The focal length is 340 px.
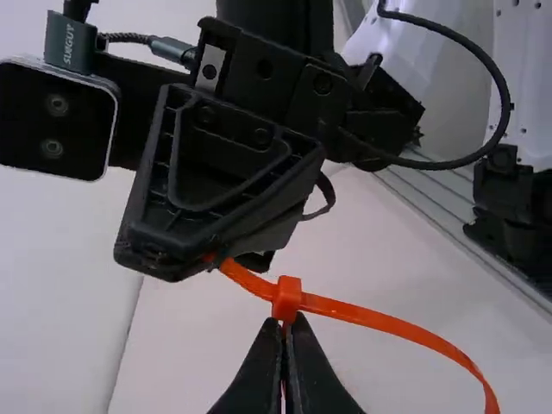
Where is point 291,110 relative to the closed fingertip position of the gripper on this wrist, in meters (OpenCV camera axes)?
(0.003, -0.076, 0.046)

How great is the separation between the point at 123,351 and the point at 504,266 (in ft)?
2.386

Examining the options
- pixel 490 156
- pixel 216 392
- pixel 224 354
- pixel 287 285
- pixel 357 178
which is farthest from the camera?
pixel 357 178

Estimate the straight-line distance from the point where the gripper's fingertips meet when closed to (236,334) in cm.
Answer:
54.8

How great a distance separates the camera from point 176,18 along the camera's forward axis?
72.1 centimetres

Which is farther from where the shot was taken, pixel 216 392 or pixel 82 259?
pixel 82 259

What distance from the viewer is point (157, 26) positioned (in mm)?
720

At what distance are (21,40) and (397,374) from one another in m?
0.917

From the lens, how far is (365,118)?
0.711 feet

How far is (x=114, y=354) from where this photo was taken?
0.685 m

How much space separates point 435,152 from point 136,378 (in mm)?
789

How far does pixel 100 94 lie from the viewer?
137 mm

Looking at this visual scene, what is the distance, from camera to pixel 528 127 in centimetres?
32.6

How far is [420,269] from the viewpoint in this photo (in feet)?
1.794

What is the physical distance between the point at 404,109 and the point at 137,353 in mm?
680

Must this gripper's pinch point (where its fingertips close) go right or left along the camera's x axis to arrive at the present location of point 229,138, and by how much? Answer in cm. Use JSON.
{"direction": "left", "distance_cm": 2.1}

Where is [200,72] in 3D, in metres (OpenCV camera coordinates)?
(-0.035, -0.058, 0.141)

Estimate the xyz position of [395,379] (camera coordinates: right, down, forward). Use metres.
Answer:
(0.142, 0.215, 0.423)

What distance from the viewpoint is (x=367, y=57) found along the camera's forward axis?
9.56 inches

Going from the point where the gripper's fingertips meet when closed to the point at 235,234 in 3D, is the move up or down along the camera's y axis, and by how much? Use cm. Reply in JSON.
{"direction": "up", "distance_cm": 2.7}

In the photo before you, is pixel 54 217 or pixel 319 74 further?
pixel 54 217

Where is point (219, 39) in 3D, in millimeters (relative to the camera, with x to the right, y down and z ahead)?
(-27, -71, 139)

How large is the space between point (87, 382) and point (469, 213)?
0.731 metres

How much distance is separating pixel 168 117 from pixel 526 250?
0.453 metres

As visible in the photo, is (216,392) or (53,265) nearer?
(216,392)

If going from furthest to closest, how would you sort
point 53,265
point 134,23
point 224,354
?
point 134,23
point 53,265
point 224,354

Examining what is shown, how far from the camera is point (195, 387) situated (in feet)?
1.779
